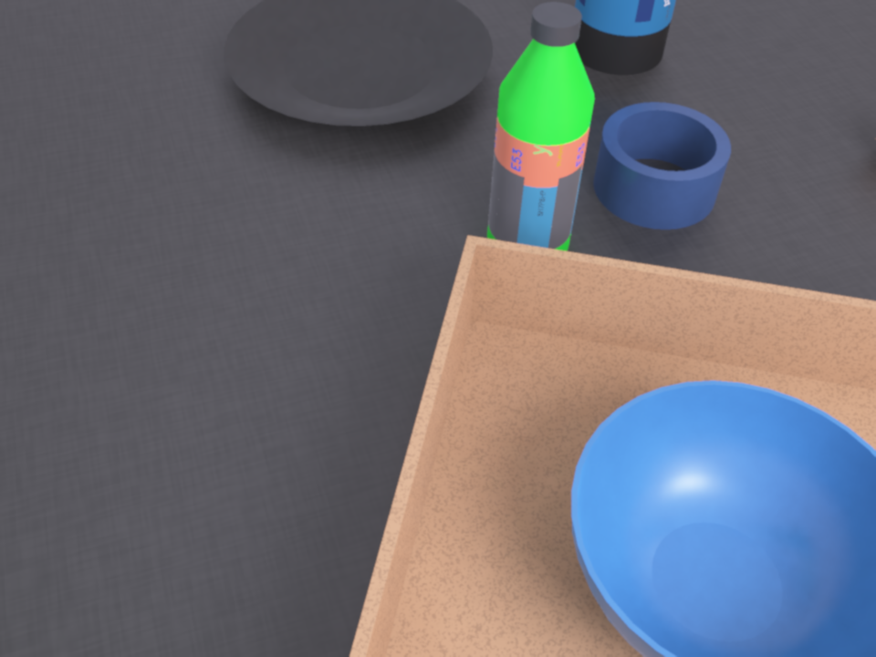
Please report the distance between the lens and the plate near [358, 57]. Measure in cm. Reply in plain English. About 86.2cm from the camera.
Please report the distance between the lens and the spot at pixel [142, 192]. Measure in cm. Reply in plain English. About 73.7cm from the camera.
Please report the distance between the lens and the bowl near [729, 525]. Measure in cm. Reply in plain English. About 54.4cm from the camera.
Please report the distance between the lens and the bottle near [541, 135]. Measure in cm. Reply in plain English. About 60.3cm from the camera.
